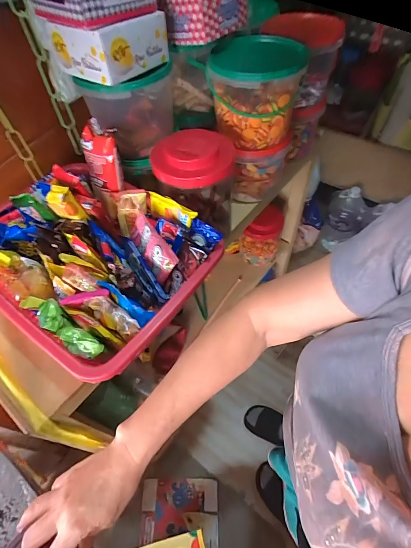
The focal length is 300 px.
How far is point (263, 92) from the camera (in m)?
0.49
